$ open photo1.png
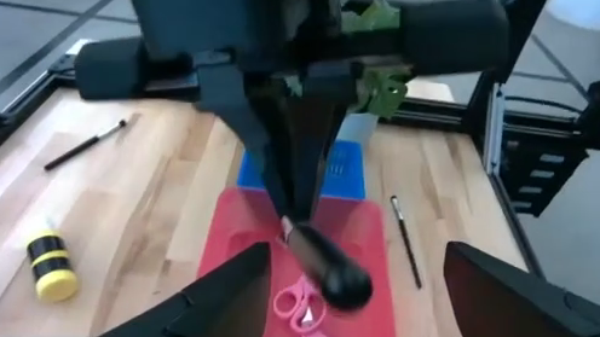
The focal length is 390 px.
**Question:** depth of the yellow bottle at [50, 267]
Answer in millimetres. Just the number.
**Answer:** 396

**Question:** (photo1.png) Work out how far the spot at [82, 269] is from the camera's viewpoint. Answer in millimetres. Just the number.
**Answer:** 432

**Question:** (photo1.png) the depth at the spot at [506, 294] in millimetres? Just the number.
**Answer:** 73

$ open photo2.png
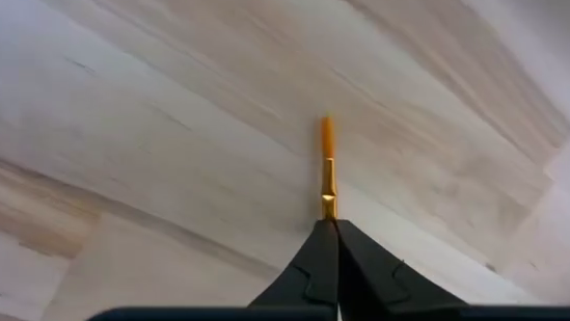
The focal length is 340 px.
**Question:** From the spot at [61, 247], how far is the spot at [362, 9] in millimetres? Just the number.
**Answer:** 112

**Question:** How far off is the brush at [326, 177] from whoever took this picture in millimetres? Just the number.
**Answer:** 108

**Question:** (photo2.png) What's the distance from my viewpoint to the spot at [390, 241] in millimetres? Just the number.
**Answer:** 120

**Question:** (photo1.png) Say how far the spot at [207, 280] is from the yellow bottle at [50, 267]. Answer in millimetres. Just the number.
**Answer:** 397

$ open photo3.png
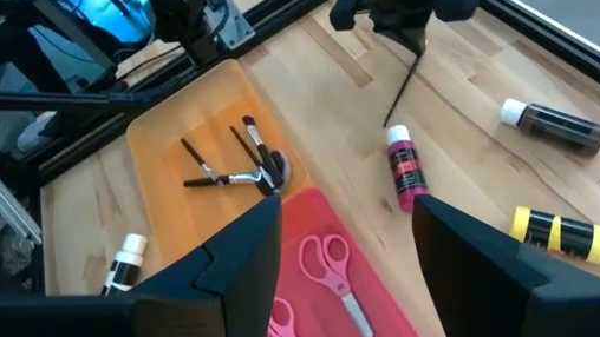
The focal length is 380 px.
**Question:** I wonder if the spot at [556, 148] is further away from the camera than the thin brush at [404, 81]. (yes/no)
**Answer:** no

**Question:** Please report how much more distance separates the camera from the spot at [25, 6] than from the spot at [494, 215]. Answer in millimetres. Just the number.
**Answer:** 1099

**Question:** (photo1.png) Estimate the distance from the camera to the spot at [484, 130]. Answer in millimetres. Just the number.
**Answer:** 671

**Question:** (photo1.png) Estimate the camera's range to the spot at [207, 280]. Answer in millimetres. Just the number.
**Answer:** 80

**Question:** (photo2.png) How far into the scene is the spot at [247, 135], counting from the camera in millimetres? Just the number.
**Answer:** 101

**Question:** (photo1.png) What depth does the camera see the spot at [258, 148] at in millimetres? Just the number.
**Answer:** 187

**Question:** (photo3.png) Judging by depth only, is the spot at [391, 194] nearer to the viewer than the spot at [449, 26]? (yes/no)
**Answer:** yes

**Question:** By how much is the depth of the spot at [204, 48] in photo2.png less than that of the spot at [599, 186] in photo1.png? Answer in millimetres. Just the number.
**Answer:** 1867

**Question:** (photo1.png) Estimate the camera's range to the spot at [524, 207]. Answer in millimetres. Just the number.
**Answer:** 784

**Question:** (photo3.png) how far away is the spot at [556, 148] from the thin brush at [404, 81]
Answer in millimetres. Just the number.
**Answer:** 197

